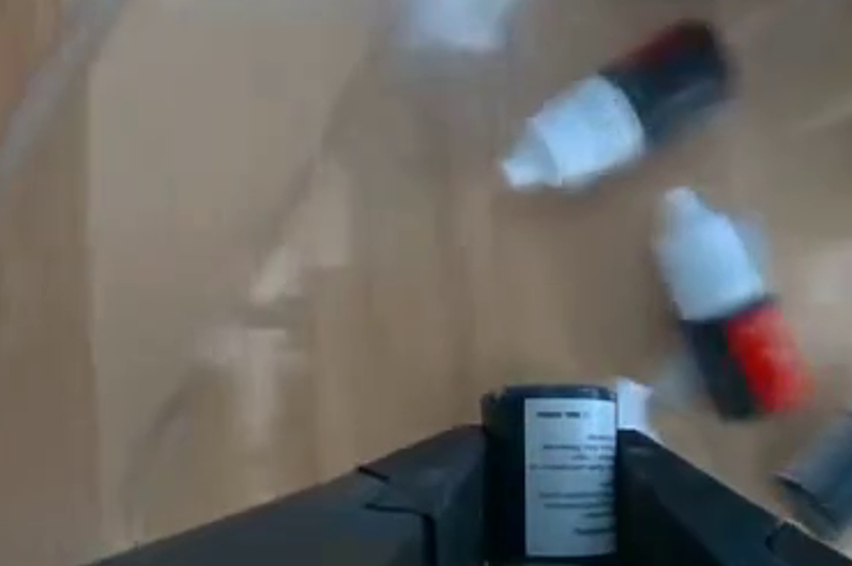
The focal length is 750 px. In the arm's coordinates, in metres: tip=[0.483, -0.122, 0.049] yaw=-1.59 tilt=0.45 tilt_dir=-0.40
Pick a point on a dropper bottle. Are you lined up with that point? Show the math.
Dropper bottle: at (620, 102)
Going straight down, the gripper lands at: (555, 459)
Offset right in the picture ≈ 0.023 m
Offset up in the picture ≈ 0.066 m
Picture right, in the arm's axes = (cos(yaw), sin(yaw)) = (cos(-1.59), sin(-1.59)) = (-0.019, -1.000)
Picture up, in the arm's axes = (-sin(yaw), cos(yaw)) = (1.000, -0.019)
Move = offset right × picture right + offset up × picture up = 0.023 × (-0.019, -1.000) + 0.066 × (1.000, -0.019) = (0.066, -0.024) m
New position = tip + move = (0.483, -0.122) + (0.066, -0.024) = (0.549, -0.146) m
Distance to move = √(0.066² + (-0.024)²) = 0.070 m
Lined up (within 0.02 m)? 0.070 ≥ 0.02, so no
